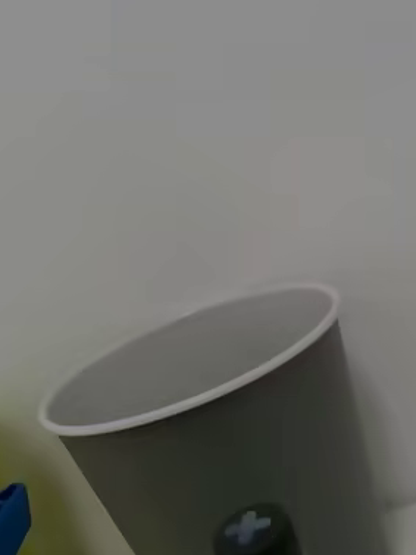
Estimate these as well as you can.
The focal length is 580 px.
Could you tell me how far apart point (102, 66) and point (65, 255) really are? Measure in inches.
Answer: About 5.9 in
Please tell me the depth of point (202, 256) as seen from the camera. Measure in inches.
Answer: About 18.6 in
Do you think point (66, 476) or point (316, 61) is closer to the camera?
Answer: Point (316, 61)
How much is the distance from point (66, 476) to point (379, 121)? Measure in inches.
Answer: About 16.2 in
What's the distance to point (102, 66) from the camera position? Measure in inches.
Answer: About 17.8 in
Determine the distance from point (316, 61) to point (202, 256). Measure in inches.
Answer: About 6.7 in
